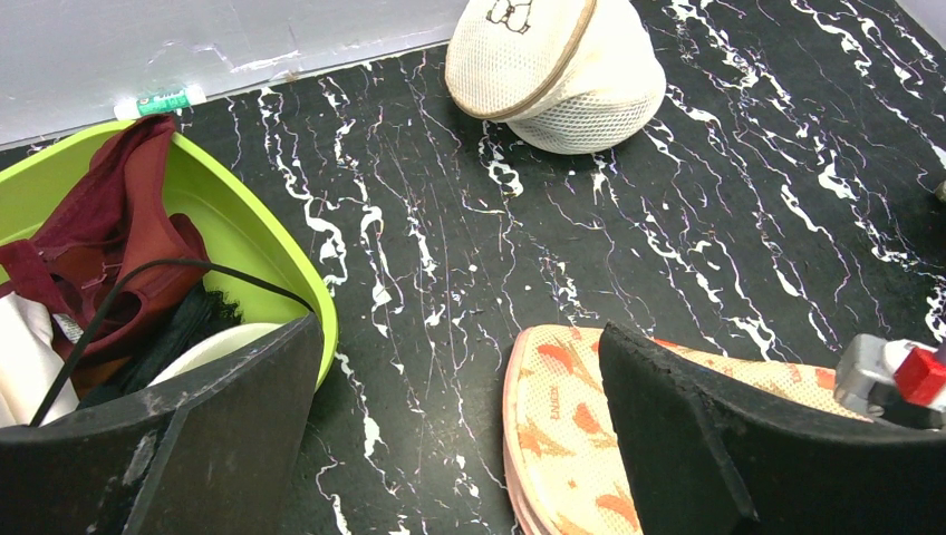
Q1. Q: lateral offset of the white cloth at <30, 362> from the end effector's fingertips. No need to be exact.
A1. 24 cm left

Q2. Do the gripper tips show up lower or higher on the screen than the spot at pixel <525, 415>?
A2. higher

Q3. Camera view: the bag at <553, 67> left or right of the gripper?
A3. right

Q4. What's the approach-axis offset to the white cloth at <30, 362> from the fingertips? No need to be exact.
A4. about 5 cm

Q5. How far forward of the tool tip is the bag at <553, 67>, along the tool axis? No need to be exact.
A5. about 26 cm

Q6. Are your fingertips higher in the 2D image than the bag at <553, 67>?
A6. no

